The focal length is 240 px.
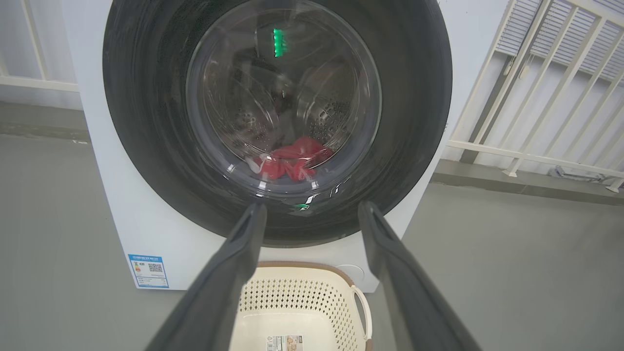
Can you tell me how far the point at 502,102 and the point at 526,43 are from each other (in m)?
0.38

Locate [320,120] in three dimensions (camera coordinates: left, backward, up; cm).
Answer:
(-1.7, -46.0, 13.8)

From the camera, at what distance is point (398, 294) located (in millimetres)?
64

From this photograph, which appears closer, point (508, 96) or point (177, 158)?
point (177, 158)

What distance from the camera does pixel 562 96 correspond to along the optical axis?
1.38 metres

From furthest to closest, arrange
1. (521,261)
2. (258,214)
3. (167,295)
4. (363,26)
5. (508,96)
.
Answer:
(508,96) > (521,261) > (167,295) > (363,26) > (258,214)

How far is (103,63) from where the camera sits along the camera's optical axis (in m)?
0.29

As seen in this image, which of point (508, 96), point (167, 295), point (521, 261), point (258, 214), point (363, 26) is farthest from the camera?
point (508, 96)

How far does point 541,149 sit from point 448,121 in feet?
6.07

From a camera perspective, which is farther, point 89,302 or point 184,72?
point 89,302

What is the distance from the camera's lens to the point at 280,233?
0.46 meters

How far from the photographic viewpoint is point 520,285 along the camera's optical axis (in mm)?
826

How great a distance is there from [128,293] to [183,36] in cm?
60.0

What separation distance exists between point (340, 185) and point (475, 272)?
737mm

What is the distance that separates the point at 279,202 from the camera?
1.510ft

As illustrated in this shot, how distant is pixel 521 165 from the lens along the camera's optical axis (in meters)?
1.69

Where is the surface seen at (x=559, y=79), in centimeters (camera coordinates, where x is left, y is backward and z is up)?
(-154.2, -136.9, 69.8)

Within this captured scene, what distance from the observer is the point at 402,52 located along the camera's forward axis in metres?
0.32

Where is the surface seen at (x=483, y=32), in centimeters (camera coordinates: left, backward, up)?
(-26.7, -34.9, 24.7)

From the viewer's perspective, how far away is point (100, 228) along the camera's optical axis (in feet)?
2.40

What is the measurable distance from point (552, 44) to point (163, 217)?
204.8 centimetres

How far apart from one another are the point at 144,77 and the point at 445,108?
1.436 feet

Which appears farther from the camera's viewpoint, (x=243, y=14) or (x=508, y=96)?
(x=508, y=96)
